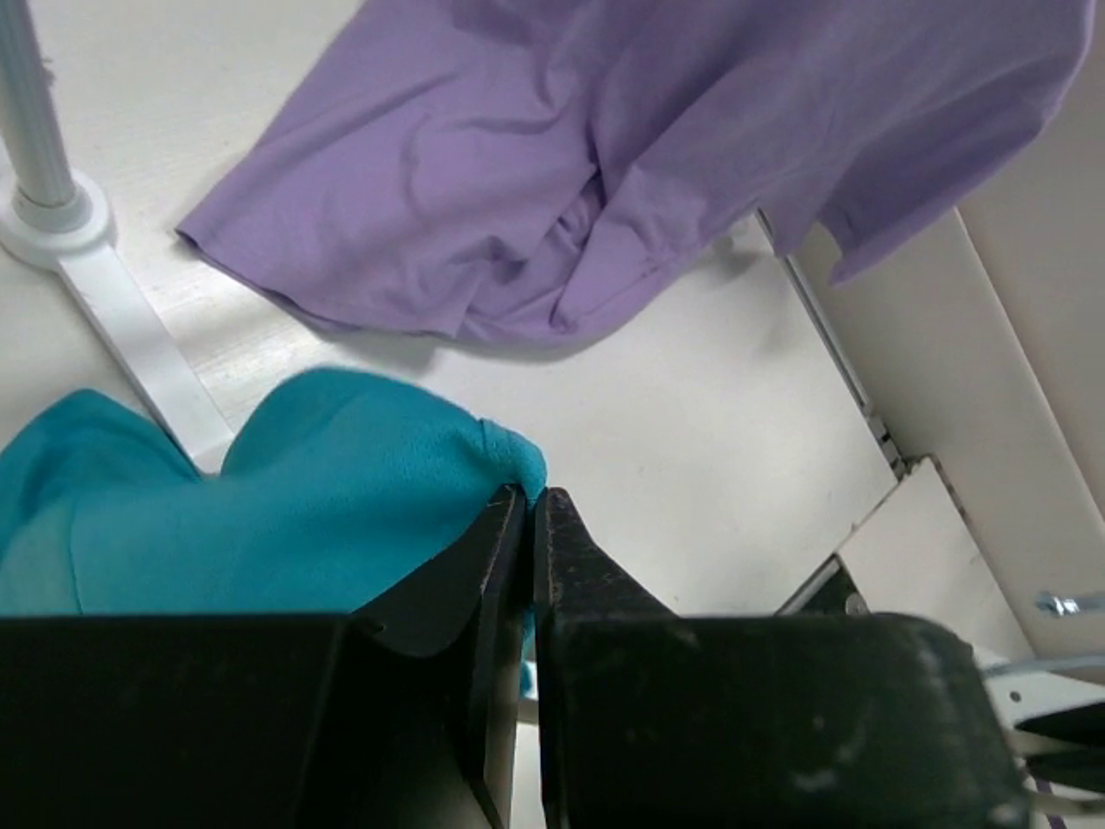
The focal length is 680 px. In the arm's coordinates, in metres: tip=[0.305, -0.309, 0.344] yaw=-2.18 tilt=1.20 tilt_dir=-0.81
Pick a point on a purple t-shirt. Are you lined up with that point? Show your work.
Purple t-shirt: at (496, 171)
Going straight down, the gripper lands at: (311, 570)
Error right in the picture ≈ 0.109 m
Error up in the picture ≈ 0.312 m
Picture right, in the arm's axes = (cos(yaw), sin(yaw)) = (cos(-2.18), sin(-2.18)) = (-0.572, -0.820)
Picture up, in the arm's axes = (-sin(yaw), cos(yaw)) = (0.820, -0.572)
Move = error right * picture right + error up * picture up = 0.109 * (-0.572, -0.820) + 0.312 * (0.820, -0.572) = (0.193, -0.268) m
Goal = tip + move = (0.305, -0.309) + (0.193, -0.268) = (0.498, -0.577) m
Distance to move = sqrt(0.193^2 + (-0.268)^2) = 0.330 m
Lined up (within 0.02 m)? 0.330 >= 0.02, so no
